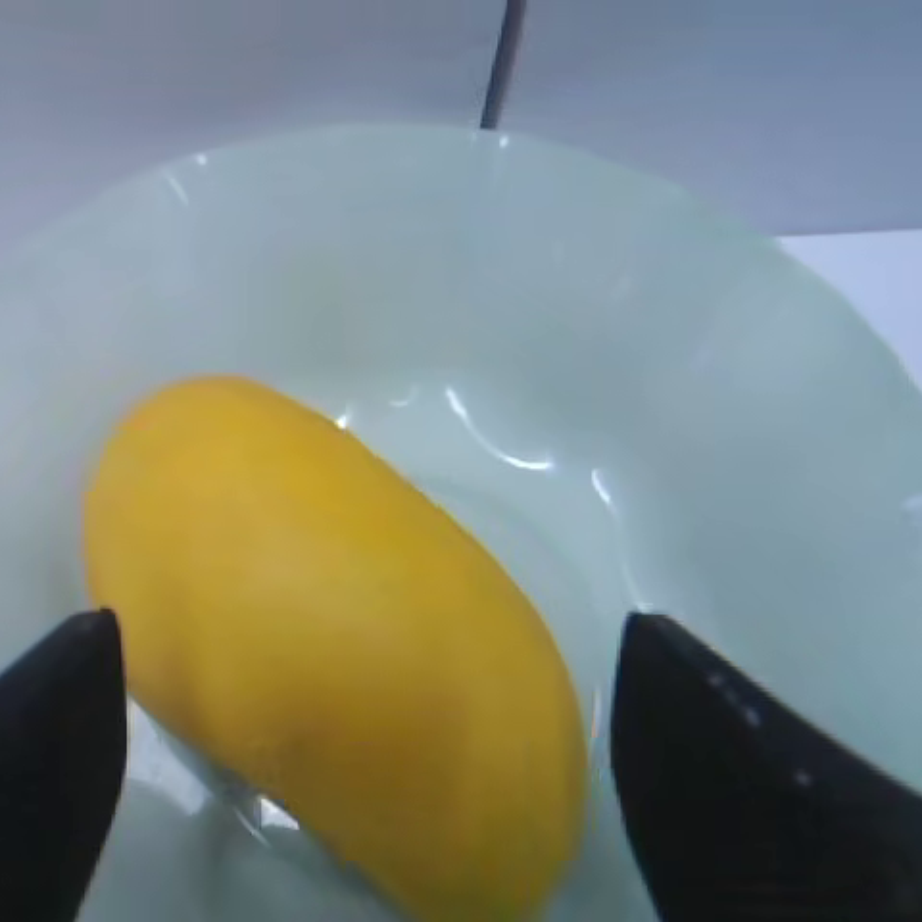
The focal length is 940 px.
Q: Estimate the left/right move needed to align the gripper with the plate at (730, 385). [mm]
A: Right by 87 millimeters.
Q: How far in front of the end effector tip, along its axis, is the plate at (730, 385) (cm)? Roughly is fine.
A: 12 centimeters.
